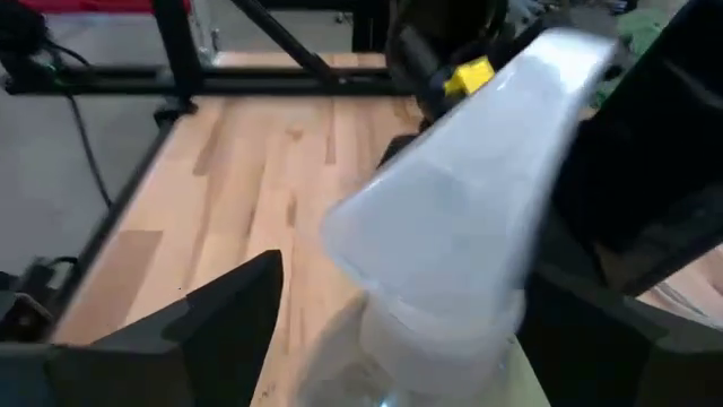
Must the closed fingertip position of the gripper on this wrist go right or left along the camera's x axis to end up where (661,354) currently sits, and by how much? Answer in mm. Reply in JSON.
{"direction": "right", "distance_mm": 35}

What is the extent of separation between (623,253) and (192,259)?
0.335 meters

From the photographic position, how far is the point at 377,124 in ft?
1.795

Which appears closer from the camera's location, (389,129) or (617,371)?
(617,371)

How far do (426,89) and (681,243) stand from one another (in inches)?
6.19

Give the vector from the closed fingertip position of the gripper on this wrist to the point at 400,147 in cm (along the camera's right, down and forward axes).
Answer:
(0.7, -4.5, 6.1)

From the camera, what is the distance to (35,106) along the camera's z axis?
1.997 metres

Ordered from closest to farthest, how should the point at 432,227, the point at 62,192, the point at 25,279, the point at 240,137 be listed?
1. the point at 432,227
2. the point at 25,279
3. the point at 240,137
4. the point at 62,192

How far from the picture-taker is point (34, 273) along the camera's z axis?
283mm

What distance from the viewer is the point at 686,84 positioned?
13.9 cm

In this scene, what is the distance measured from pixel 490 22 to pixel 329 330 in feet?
0.819

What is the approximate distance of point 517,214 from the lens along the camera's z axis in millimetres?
91

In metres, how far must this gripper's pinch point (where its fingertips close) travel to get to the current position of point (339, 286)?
0.232

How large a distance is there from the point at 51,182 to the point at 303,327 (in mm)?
1798

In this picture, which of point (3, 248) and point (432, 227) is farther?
point (3, 248)

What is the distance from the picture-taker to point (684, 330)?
0.203ft

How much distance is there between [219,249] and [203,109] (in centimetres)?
30.0

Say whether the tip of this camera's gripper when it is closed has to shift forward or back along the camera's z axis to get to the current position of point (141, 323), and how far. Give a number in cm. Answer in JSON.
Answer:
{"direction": "back", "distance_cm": 4.9}

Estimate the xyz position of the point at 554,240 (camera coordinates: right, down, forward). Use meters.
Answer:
(0.101, 0.019, 0.191)

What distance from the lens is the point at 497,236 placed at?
92mm

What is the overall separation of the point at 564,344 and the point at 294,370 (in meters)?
0.237

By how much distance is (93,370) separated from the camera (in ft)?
0.124

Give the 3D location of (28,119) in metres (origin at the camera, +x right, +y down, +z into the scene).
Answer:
(-1.750, -0.442, 1.895)

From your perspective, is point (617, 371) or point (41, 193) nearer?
point (617, 371)

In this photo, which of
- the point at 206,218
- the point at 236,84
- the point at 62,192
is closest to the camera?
the point at 206,218

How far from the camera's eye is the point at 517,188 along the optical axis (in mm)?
91

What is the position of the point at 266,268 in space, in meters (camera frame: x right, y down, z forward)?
(-0.023, 0.015, 0.086)
